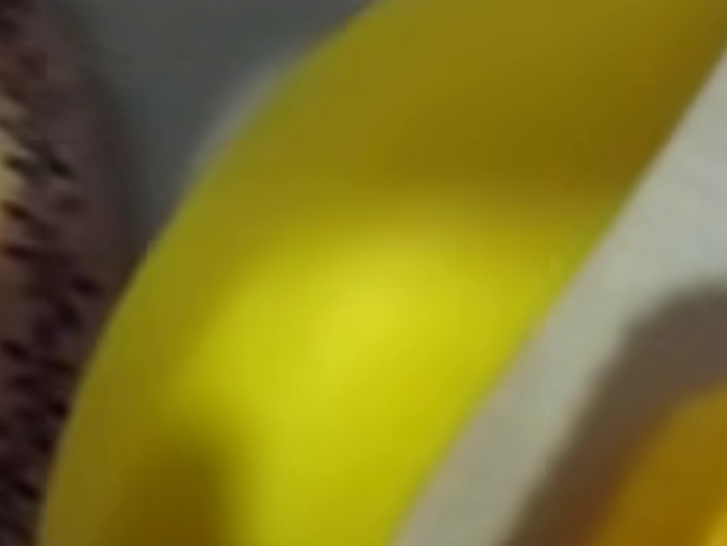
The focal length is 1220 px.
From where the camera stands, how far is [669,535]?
287mm

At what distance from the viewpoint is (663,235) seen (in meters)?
0.369

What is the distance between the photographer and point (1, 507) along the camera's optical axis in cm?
31.6

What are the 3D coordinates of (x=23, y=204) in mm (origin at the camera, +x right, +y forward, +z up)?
(-92, 319, 19)

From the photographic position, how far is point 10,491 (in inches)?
12.47

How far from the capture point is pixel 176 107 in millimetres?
339

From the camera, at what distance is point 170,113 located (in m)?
0.339

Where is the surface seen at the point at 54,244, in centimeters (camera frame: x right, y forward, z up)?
(-8.3, 32.0, 0.8)

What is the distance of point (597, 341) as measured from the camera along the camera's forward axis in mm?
365

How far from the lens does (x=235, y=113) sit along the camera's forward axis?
34.2 centimetres

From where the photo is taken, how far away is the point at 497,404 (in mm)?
359

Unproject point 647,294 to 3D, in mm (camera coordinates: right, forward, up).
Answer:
(88, 368, -6)
